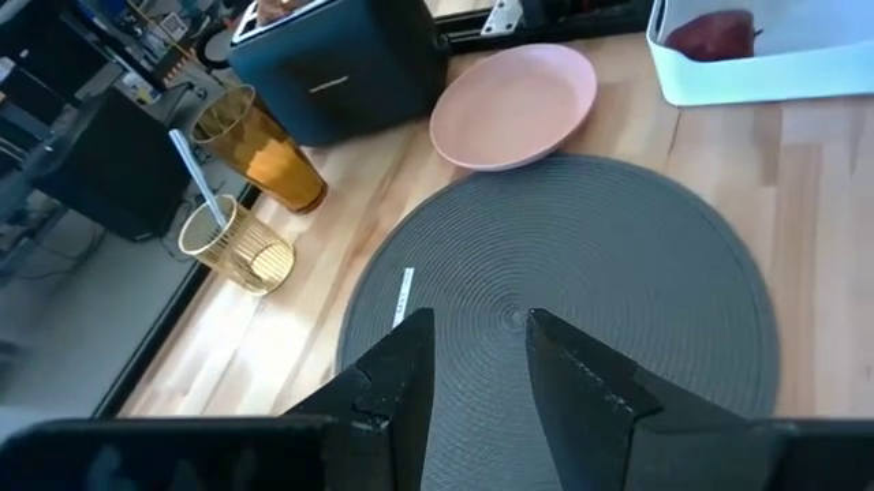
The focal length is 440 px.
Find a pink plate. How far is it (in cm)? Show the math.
Pixel: (514, 107)
Opposite edges: (432, 140), (594, 75)
Size in pixels = √((594 − 432)² + (140 − 75)²) = 175 px
Physical size ≈ 19.5 cm
Distance from the camera = focal length × physical size / size in pixels = 440 × 19.5 / 175 = 49.0 cm
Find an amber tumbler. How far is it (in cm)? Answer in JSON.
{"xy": [235, 130], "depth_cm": 48.1}
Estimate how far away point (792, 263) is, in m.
0.324
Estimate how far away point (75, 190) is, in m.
2.174
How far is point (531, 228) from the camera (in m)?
0.434
